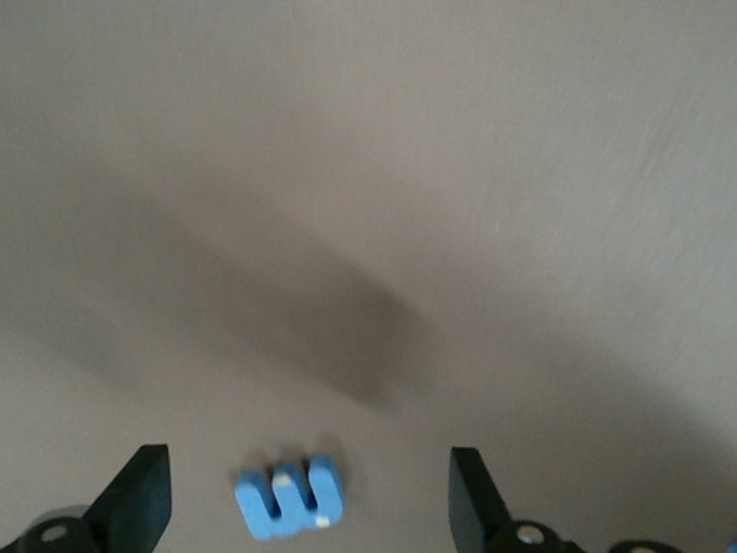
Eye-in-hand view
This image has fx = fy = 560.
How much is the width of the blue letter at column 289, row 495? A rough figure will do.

1 inch.

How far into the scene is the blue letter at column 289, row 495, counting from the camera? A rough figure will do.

8 inches.

